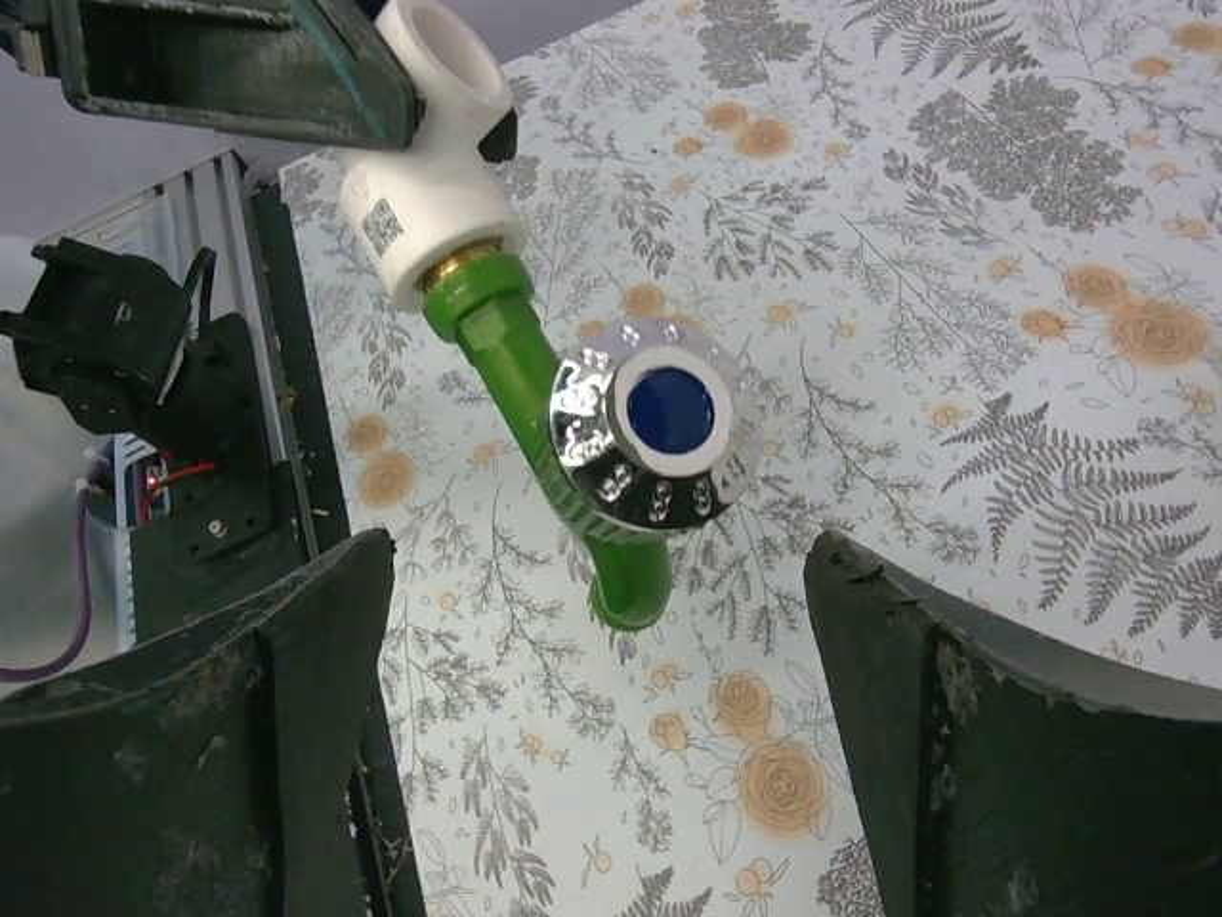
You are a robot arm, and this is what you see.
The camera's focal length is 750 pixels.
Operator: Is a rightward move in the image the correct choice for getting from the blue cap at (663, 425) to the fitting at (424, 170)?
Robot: No
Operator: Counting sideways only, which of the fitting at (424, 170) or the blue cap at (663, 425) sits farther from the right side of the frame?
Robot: The fitting
